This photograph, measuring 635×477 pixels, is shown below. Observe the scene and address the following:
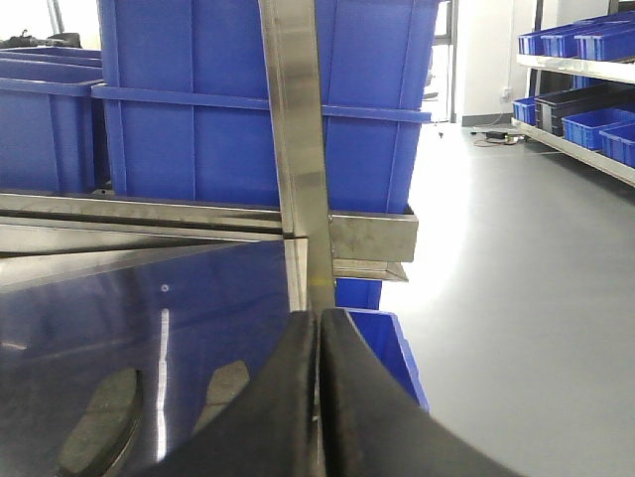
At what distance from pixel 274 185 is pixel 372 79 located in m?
0.206

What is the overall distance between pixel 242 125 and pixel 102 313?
0.324 metres

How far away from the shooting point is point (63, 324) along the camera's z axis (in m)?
0.481

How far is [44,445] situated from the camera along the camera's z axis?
0.336m

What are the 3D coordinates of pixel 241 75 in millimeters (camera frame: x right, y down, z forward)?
(-102, -205, 675)

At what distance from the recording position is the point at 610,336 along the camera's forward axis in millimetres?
1794

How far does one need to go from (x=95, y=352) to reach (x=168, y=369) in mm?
77

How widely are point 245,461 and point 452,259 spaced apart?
252.4 centimetres

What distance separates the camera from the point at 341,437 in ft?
0.229

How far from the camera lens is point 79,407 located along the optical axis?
1.211 feet

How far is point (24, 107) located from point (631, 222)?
2.981 metres

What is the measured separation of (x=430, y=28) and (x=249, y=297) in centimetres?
43.5

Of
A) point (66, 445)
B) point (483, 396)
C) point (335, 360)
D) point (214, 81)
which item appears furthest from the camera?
point (483, 396)

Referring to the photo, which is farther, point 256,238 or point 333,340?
point 256,238

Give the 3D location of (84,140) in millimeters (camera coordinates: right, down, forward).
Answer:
(-338, -122, 722)

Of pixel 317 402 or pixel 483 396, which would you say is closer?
pixel 317 402

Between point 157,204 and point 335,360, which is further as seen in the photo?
point 157,204

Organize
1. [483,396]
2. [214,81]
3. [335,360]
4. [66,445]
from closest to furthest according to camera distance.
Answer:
[335,360] < [66,445] < [214,81] < [483,396]

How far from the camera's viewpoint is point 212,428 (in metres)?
0.071

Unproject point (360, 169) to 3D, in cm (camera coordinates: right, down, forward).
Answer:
(6.7, -8.1, 72.6)

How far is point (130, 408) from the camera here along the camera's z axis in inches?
13.83

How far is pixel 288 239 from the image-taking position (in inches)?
25.28

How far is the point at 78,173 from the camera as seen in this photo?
2.384 feet
